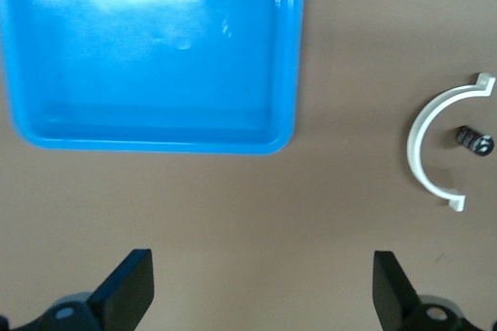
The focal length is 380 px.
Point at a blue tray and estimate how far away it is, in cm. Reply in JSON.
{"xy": [149, 29], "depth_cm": 44.7}
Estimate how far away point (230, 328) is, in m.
0.600
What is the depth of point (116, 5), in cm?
43.5
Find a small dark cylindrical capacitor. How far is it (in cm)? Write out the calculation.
Position in the image: (480, 142)
Edge pixels: (456, 134), (492, 148)
Apparent span = sqrt((492 - 456)^2 + (148 - 134)^2) = 39 px
Physical span: about 4.9 cm
Distance from the camera = focal length * physical span / apparent span = 380 * 4.9 / 39 = 47.7 cm
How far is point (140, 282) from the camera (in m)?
0.140
